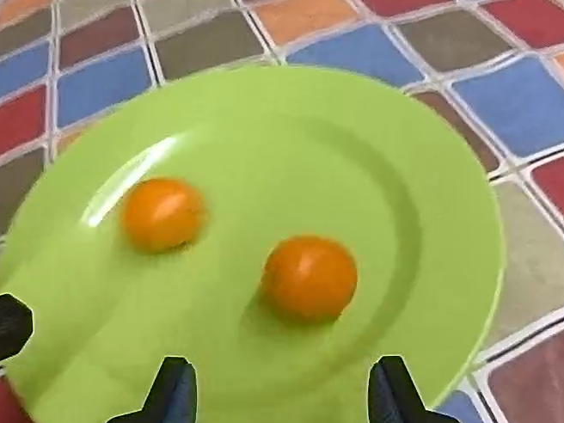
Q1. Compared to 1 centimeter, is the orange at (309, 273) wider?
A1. Yes.

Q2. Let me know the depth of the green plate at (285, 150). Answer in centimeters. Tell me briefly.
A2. The distance from the camera to the green plate at (285, 150) is 25.8 centimeters.

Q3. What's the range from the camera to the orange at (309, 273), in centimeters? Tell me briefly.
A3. Along the camera's viewing axis, the orange at (309, 273) is 18.5 centimeters out.

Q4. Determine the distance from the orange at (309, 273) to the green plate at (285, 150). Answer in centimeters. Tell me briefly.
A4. Between the orange at (309, 273) and the green plate at (285, 150), the distance is 9.1 centimeters.

